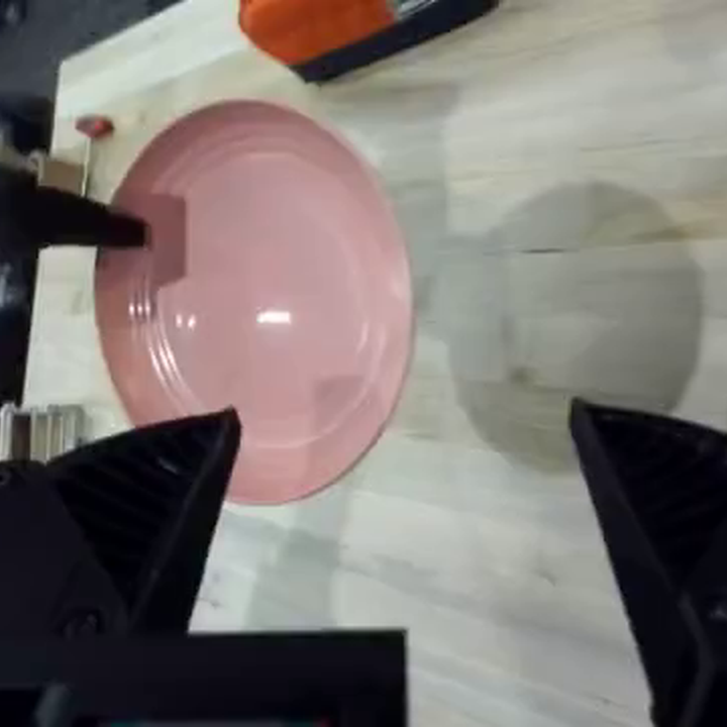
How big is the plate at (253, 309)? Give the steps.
Real span ~ 16.5 cm
Opposite edges: (253, 101), (253, 501)
Span in the image = 501 - 101 = 400 px
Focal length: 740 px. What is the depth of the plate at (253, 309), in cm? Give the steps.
Distance from the camera = focal length * real span / span in the image = 740 * 16.5 / 400 = 30.5 cm
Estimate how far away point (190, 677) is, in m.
0.104
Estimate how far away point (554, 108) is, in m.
0.502
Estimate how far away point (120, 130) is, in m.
0.917
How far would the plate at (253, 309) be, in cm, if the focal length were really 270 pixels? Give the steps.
Distance from the camera = focal length * real span / span in the image = 270 * 16.5 / 400 = 11.1 cm
